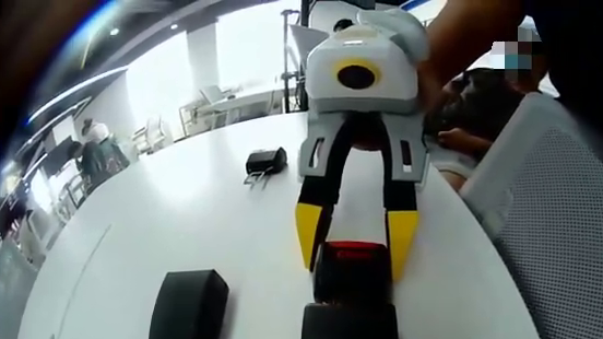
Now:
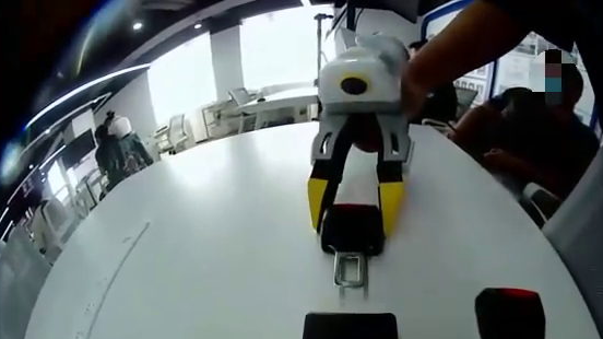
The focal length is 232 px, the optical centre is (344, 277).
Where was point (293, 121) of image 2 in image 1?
[265, 115]
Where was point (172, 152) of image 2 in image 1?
[149, 152]
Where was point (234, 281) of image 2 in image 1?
[152, 258]
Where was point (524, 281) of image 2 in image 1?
hidden
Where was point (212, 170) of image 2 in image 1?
[164, 171]
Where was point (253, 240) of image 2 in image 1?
[172, 226]
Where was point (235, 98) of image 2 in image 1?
[207, 97]
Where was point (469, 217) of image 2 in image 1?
[360, 185]
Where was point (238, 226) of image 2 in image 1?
[166, 217]
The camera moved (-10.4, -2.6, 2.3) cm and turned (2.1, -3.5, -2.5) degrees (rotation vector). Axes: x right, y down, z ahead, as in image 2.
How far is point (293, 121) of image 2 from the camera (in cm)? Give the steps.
Match in image 1: (265, 115)
Lens distortion: too large to triangulate
Depth: about 215.9 cm
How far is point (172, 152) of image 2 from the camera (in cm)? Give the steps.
Match in image 1: (149, 152)
Lens distortion: too large to triangulate
Depth: about 240.0 cm
